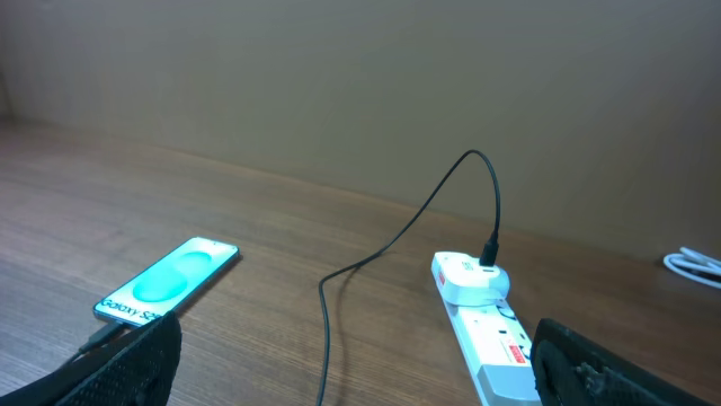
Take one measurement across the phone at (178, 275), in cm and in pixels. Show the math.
Actual size ≈ 14.1 cm
Edges: (115, 320), (226, 243)
Size in the image = √((226 - 115)² + (320 - 243)²) = 135 px
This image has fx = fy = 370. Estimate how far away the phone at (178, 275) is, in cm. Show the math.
Distance from the camera = focal length × actual size / size in the image = 370 × 14.1 / 135 = 38.6 cm
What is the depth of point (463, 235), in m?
0.565
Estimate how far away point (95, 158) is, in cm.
66.3
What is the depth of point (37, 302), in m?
0.338
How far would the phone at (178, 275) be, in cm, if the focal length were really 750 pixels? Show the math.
Distance from the camera = focal length × actual size / size in the image = 750 × 14.1 / 135 = 78.3 cm
